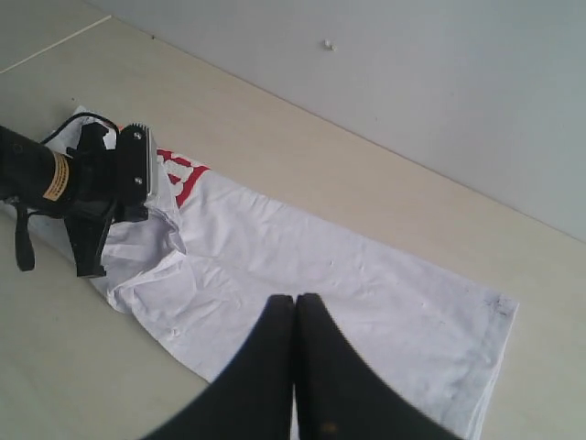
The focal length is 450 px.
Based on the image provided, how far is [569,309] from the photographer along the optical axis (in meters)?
0.506

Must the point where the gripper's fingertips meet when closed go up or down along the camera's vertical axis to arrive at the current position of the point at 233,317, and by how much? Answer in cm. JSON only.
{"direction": "down", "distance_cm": 9.5}

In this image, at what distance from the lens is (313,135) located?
0.709 metres

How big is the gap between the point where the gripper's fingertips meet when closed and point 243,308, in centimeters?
40.3

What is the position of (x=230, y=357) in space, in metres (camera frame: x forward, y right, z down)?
(0.473, -0.064, 0.162)

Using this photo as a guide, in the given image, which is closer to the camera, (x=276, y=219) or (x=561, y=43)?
(x=561, y=43)

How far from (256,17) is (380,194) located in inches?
12.80

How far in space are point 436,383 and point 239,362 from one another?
428 millimetres

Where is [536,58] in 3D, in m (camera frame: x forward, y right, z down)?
(0.459, 0.246, -0.144)

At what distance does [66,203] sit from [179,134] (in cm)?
31.5

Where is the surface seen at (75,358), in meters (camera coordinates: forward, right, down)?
(0.472, -0.223, 0.163)

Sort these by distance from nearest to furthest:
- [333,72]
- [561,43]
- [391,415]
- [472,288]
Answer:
[391,415] → [561,43] → [472,288] → [333,72]

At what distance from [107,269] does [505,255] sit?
0.478m

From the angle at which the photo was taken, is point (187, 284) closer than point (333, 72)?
Yes

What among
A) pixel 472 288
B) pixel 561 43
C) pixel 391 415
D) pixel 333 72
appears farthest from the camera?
pixel 333 72

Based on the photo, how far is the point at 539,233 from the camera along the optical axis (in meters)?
0.577

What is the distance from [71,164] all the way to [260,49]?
0.402 meters

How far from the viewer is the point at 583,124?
46.9cm

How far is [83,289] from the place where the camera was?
0.526 metres

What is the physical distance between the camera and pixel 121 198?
0.413 m

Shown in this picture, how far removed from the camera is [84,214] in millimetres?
424

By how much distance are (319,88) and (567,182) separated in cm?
35.8

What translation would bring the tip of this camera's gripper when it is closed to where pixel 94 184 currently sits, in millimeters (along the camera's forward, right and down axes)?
(300, -183, -49)

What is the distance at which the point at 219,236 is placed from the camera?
1.875 feet

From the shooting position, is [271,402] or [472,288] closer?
[271,402]

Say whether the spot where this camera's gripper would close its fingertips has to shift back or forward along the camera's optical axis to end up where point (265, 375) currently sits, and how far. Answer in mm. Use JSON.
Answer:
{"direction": "back", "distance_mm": 42}

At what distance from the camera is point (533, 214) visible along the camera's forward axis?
0.590 metres
